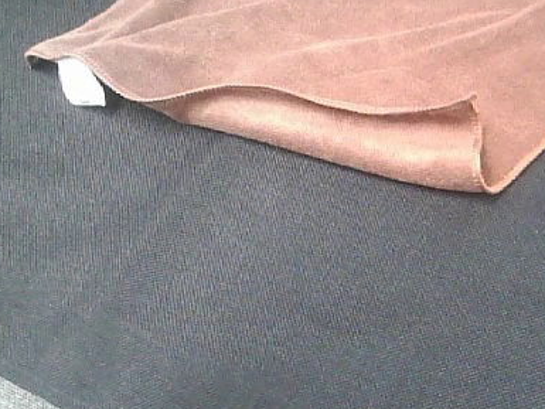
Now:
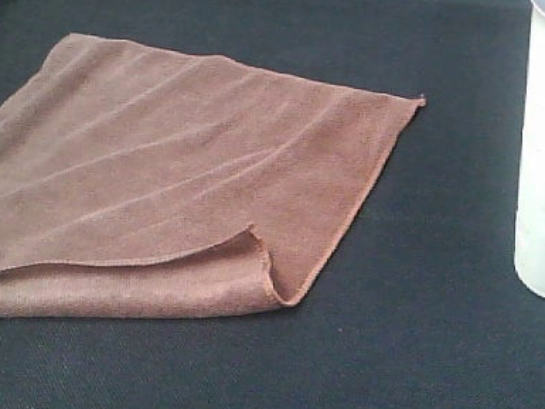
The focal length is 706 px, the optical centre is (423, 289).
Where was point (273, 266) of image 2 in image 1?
[484, 145]
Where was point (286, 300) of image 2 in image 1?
[489, 185]
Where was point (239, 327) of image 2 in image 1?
[436, 201]
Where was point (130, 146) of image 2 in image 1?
out of view
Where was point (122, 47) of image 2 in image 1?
out of view
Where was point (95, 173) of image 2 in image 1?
[331, 0]
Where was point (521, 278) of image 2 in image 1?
out of view
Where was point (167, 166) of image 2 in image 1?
[403, 8]
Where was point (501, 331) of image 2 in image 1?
out of view
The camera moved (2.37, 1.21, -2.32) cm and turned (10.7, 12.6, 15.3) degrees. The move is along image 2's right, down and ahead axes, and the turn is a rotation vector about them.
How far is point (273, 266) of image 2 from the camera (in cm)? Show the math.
Same point in image 1: (484, 145)
Lens distortion: small
With the camera's turn undone = (484, 145) rotated by (-10.7, -12.6, -15.3) degrees = (307, 287)
Disparity in x = 307 - 273 = 34 px
Pixels from centre = 307 - 423 = -116 px
Depth = (focal length × move right - pixels from centre × move ahead) / disparity = (706 × 2.37 - (-116) × (-2.32)) / 34 = (1673.22 - 269.12) / 34 = 1404.1 / 34 = 41.3 cm
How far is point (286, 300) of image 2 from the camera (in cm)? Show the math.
Same point in image 1: (489, 185)
Lens distortion: small
With the camera's turn undone = (489, 185) rotated by (-10.7, -12.6, -15.3) degrees = (322, 323)
Disparity in x = 322 - 286 = 36 px
Pixels from centre = 322 - 423 = -101 px
Depth = (focal length × move right - pixels from centre × move ahead) / disparity = (706 × 2.37 - (-101) × (-2.32)) / 36 = (1673.22 - 234.32) / 36 = 1438.9 / 36 = 40.0 cm
